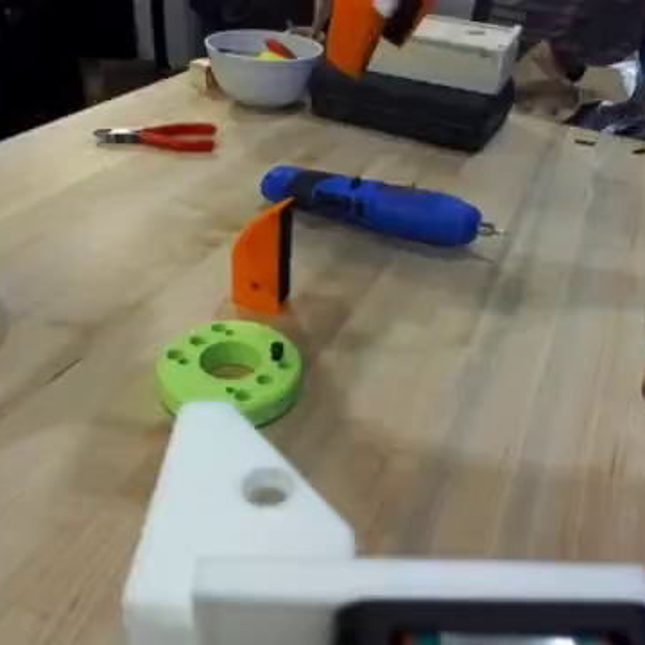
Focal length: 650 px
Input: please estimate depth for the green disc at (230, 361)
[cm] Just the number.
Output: 42.6
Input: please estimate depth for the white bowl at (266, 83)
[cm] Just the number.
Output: 81.2
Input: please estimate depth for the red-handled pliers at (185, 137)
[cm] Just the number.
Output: 74.8
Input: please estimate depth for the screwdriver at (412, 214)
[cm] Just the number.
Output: 57.2
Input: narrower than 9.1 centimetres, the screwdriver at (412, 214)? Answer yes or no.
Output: Yes.
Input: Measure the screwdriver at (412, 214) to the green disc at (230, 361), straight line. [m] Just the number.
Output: 0.232
